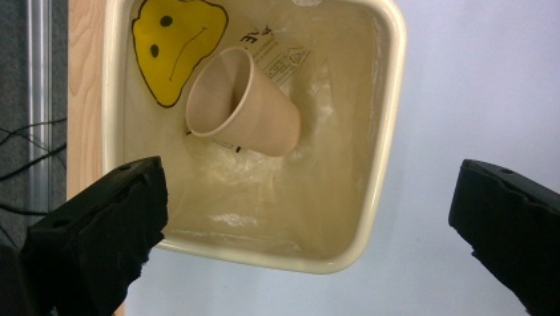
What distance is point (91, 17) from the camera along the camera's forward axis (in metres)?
0.326

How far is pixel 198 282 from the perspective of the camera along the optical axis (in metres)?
0.341

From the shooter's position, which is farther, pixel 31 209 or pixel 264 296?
pixel 31 209

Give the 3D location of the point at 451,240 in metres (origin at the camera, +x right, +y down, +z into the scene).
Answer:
(0.181, 0.088, 0.302)

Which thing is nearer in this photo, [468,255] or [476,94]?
[476,94]

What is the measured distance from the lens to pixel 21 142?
1.011 meters

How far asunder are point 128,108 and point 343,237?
0.152 meters

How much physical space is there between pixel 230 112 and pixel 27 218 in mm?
1227

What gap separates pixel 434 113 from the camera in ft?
0.925

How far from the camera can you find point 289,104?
0.826 ft

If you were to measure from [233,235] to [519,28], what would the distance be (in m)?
0.311

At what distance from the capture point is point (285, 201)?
0.262 m

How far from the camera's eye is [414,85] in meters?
0.280

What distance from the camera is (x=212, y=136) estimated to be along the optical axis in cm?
20.8

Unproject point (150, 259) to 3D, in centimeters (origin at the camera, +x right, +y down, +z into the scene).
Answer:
(-15.5, 12.2, 34.4)

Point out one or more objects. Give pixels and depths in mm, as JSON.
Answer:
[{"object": "paper cup", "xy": [244, 105], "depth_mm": 197}]

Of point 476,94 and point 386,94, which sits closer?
point 386,94

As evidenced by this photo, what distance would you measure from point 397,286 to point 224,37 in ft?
1.003
